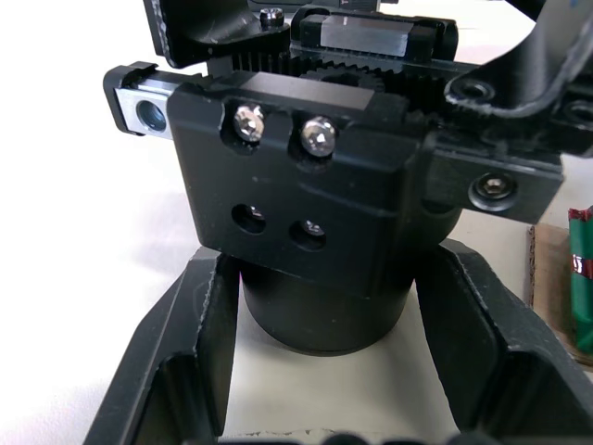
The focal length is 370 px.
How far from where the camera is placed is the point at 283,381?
0.088m

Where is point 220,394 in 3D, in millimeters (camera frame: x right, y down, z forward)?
(-14, 32, 68)

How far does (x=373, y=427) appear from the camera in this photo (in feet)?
0.263

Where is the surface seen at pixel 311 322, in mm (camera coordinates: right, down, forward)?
(4, 22, 79)

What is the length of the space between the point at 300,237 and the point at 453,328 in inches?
1.33

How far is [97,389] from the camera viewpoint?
0.084 m

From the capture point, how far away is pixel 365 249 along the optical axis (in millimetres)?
58

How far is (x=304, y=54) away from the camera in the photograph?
7.6cm

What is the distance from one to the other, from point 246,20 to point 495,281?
7.0 cm

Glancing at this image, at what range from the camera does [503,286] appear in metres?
0.065

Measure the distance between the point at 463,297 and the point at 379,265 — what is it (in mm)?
19

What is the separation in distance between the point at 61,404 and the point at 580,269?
13.2cm

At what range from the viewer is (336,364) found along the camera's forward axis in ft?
0.296

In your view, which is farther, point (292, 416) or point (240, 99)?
point (292, 416)

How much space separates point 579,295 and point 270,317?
7.7 cm

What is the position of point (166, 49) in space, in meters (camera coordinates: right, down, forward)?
(-0.024, -0.032, 0.068)

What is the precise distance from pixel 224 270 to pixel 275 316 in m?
0.018

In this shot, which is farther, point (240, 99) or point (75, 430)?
point (75, 430)

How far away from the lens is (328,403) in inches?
3.33

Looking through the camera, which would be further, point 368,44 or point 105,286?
point 105,286

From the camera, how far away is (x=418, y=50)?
0.070m
